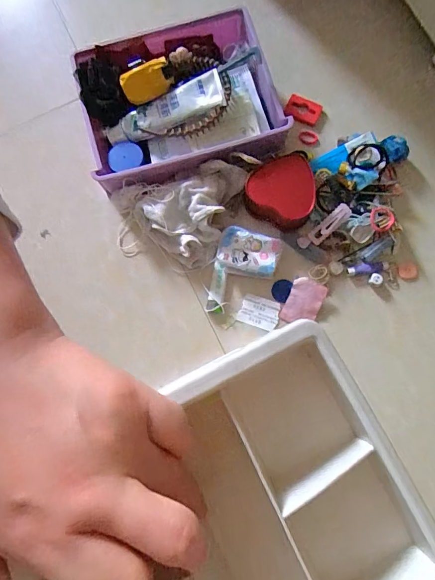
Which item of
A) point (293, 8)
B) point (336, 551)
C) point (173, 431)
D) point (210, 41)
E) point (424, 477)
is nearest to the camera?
point (173, 431)

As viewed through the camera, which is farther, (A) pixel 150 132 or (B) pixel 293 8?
(B) pixel 293 8

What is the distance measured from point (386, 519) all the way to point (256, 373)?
12.3 cm

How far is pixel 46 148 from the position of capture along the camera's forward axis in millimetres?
561

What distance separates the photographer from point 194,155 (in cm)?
48.3

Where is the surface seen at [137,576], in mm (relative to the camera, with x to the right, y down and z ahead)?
(-30, 108, 142)

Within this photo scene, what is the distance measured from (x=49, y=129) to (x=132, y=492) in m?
0.566

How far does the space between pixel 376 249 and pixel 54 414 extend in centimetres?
45.7

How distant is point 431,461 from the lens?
1.540 ft

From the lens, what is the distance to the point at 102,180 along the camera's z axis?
0.504m

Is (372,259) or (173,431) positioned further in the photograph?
(372,259)

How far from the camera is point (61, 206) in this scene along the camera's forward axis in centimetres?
55.1

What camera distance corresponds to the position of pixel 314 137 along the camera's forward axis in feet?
1.777

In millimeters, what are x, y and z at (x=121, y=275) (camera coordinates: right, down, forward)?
(-135, -21, 529)

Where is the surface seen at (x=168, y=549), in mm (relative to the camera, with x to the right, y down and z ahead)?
(-19, 99, 142)

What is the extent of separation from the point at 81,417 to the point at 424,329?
1.591 feet

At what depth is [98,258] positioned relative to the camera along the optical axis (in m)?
0.537

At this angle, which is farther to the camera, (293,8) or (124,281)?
(293,8)

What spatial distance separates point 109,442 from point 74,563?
1.66 inches

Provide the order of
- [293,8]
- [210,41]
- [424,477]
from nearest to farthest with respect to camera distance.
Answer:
1. [424,477]
2. [210,41]
3. [293,8]

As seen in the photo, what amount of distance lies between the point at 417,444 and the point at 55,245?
1.818 feet

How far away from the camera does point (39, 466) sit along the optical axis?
0.486 ft

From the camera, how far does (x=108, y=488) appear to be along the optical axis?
0.149m
